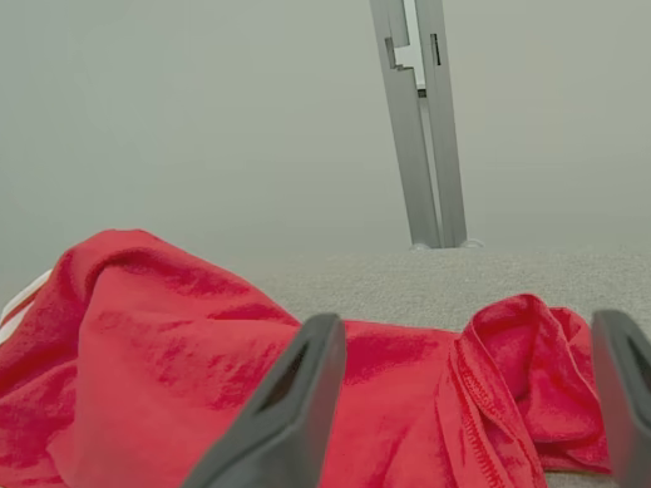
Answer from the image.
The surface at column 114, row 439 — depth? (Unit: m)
The surface at column 114, row 439 has a depth from the camera of 0.271 m.

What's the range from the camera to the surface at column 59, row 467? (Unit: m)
From the viewpoint of this photo, the surface at column 59, row 467 is 0.308 m away.

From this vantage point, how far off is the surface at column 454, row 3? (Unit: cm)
The camera is separated from the surface at column 454, row 3 by 69.9 cm.

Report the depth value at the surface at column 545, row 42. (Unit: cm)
The surface at column 545, row 42 is at a depth of 67.9 cm.

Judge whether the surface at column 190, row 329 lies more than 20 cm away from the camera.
yes

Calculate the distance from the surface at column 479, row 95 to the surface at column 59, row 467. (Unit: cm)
The distance separating the surface at column 479, row 95 and the surface at column 59, row 467 is roughly 59.1 cm.

